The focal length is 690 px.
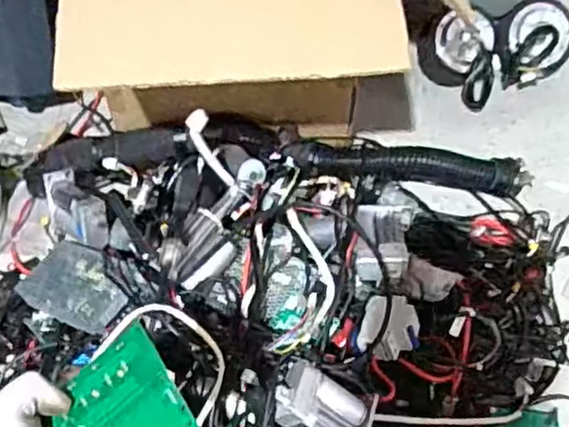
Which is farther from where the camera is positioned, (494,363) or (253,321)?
(494,363)

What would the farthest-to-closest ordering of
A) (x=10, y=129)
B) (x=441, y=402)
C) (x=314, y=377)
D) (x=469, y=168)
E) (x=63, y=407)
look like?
(x=10, y=129)
(x=469, y=168)
(x=441, y=402)
(x=314, y=377)
(x=63, y=407)

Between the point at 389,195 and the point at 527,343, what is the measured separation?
0.904 ft

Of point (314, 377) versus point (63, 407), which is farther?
point (314, 377)

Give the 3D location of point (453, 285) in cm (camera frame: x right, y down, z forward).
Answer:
(21.4, 9.3, 86.8)

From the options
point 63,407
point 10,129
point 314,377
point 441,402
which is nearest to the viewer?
point 63,407

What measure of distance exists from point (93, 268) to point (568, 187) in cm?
72.1

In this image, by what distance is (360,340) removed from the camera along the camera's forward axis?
84.0cm

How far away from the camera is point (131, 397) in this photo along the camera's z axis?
46.0 cm

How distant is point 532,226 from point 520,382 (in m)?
0.255

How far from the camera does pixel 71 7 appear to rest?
2.575 ft

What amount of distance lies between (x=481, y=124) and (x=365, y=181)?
0.947 ft

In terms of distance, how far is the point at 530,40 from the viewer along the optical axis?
1.120 meters

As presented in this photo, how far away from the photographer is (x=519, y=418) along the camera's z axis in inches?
33.39

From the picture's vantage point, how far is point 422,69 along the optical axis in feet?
4.070

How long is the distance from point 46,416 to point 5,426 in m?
0.029

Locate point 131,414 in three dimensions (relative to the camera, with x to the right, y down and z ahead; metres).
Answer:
(-0.105, 0.137, 0.456)

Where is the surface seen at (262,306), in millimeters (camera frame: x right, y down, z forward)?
(-27, 118, 857)

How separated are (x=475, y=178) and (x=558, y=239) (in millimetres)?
155

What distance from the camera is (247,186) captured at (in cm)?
90.7

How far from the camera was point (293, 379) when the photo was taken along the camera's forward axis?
2.441 feet

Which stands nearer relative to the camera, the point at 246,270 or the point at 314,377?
the point at 314,377

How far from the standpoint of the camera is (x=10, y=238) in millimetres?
1067
